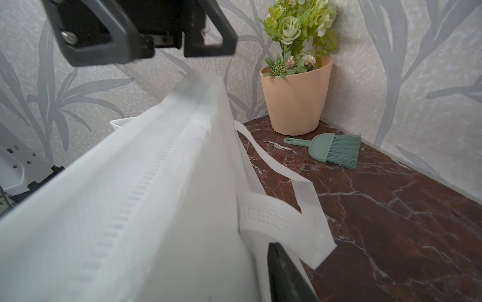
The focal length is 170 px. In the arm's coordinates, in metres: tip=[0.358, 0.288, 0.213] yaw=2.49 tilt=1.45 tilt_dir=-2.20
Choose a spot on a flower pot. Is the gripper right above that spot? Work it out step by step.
Flower pot: at (295, 99)
Spot straight below the gripper: below the picture
Gap right in the picture ≈ 0.146 m
Gap up in the picture ≈ 0.408 m
Picture right, in the arm's axes = (cos(yaw), sin(yaw)) = (cos(2.49), sin(2.49)) = (-0.795, 0.606)
Picture up, in the arm's axes = (-sin(yaw), cos(yaw)) = (-0.606, -0.795)
Move = gap right * picture right + gap up * picture up = 0.146 * (-0.795, 0.606) + 0.408 * (-0.606, -0.795) = (-0.363, -0.236) m
Goal = tip + move = (0.358, 0.288) + (-0.363, -0.236) = (-0.005, 0.052) m
Distance to move = sqrt((-0.363)^2 + (-0.236)^2) = 0.433 m
Lined up (within 0.02 m)? 0.433 >= 0.02, so no
